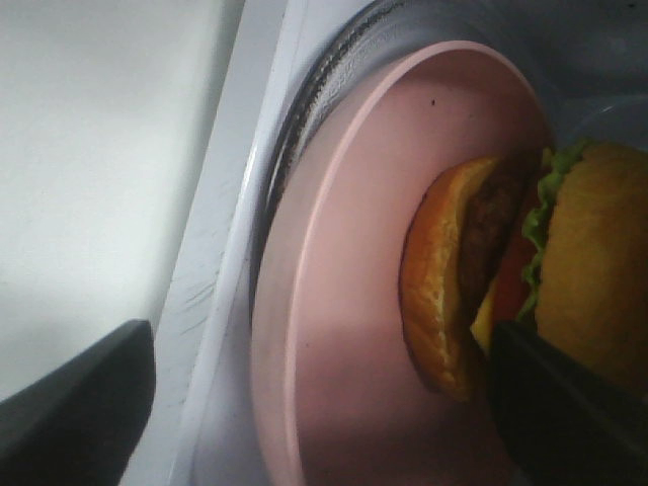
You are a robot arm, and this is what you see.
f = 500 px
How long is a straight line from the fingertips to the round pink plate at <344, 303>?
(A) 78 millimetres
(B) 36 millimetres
A
